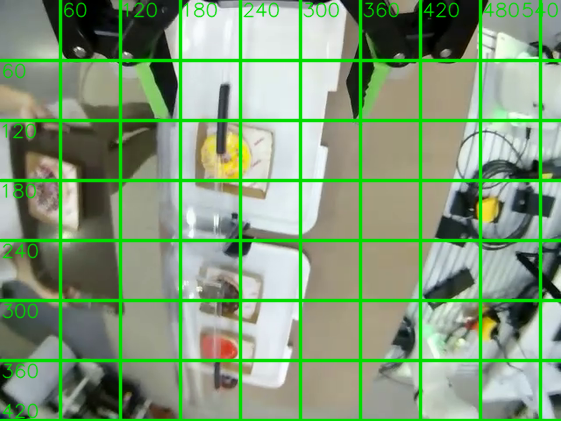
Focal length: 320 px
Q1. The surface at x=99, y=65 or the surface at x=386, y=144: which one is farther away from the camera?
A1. surface at x=99, y=65

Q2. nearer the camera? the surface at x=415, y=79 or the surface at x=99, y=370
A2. surface at x=415, y=79

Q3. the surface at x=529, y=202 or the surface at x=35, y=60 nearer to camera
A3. surface at x=529, y=202

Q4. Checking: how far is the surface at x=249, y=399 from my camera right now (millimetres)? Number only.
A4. 882

